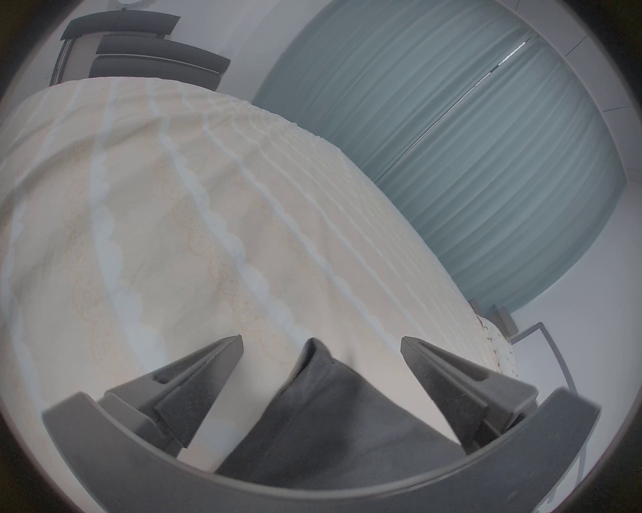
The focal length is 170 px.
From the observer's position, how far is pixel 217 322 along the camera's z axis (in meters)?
0.086

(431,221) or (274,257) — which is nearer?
(274,257)

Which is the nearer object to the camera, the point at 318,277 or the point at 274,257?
the point at 274,257

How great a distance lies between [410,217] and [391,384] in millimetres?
1337

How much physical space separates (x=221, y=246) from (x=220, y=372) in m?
0.083

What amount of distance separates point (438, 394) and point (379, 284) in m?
0.186

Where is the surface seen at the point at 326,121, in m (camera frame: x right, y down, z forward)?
(0.063, -1.145, 1.248)

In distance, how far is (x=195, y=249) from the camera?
0.100m

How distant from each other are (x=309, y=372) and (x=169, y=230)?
0.131 meters

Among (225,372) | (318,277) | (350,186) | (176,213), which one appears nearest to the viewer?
(225,372)

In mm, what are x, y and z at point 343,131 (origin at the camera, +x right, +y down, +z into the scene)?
(196, -1017, 1224)

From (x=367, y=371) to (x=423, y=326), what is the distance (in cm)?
18.1

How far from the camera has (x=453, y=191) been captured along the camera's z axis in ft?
3.347

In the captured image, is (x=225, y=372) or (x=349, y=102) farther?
(x=349, y=102)

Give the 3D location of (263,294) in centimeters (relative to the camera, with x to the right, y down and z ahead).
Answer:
(-3.9, 2.7, 11.7)

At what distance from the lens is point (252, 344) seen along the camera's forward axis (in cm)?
9.2

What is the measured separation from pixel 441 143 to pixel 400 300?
52.84 inches

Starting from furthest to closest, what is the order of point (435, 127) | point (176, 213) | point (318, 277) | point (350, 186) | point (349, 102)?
1. point (349, 102)
2. point (435, 127)
3. point (350, 186)
4. point (318, 277)
5. point (176, 213)

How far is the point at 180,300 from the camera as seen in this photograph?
78mm

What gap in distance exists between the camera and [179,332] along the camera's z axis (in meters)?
0.069

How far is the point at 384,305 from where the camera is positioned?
21.1cm

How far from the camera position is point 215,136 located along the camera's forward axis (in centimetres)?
19.4

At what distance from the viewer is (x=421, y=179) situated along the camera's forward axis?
1099 millimetres
